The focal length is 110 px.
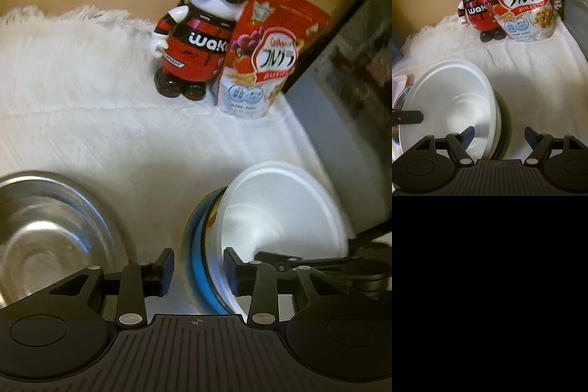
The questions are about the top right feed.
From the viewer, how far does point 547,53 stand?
0.230 m

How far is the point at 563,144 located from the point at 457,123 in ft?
0.432

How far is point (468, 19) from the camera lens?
0.263 m

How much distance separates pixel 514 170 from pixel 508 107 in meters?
0.165

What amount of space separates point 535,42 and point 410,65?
51.4 centimetres

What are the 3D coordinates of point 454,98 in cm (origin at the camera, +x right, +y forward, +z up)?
(-4.8, 14.6, 0.0)

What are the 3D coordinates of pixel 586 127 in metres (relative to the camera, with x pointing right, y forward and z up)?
(0.160, 0.129, -0.048)

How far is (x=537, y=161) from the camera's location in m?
0.051

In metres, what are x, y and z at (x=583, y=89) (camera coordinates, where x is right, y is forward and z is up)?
(0.178, 0.161, 0.018)

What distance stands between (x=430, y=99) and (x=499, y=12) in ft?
0.778

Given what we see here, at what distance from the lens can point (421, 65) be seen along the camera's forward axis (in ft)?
1.315

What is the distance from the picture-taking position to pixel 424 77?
0.372 feet

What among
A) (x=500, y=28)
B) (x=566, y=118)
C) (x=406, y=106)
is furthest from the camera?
(x=500, y=28)

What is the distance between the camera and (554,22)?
0.784ft

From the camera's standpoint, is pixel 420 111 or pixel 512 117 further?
pixel 512 117

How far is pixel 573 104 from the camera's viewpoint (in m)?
0.161

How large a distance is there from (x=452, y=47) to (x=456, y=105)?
29.9cm

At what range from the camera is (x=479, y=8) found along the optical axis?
0.705 ft

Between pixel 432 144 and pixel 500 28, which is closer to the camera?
pixel 432 144

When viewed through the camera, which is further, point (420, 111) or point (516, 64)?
point (516, 64)

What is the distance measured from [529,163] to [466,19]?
0.355 m

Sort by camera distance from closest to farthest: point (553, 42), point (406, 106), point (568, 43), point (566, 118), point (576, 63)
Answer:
point (406, 106)
point (566, 118)
point (576, 63)
point (568, 43)
point (553, 42)

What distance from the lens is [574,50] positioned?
0.181 m
